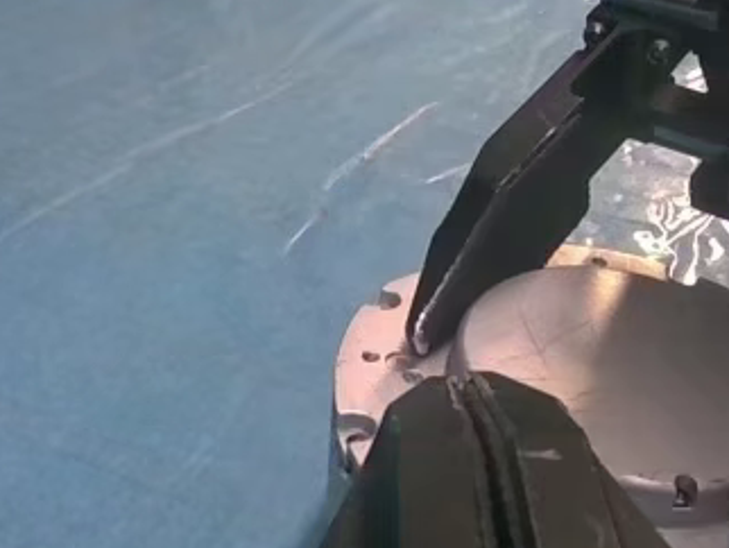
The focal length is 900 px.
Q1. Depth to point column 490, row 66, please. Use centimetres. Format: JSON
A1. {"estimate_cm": 38.9}

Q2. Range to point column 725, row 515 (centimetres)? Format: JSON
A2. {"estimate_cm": 12.2}

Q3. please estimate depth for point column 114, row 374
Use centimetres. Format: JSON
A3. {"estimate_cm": 20.5}

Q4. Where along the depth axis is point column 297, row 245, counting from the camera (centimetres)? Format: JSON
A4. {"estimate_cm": 25.7}

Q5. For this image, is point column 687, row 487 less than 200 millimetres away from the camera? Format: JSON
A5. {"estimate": true}

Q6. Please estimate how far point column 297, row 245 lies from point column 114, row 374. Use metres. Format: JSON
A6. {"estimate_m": 0.072}

